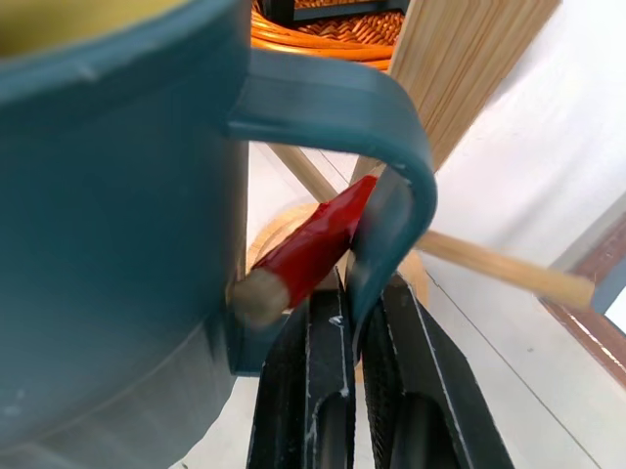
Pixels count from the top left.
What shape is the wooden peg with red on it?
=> a cylindrical rod
Roughly how much farther back than point (290, 272) is point (533, 108)? Give it in cm.
=> approximately 23.6 centimeters
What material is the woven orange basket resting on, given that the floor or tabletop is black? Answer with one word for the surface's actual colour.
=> White
Is point (380, 346) more than 9 centimeters from where the picture was taken?
=> nope
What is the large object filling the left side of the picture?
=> a teal mug
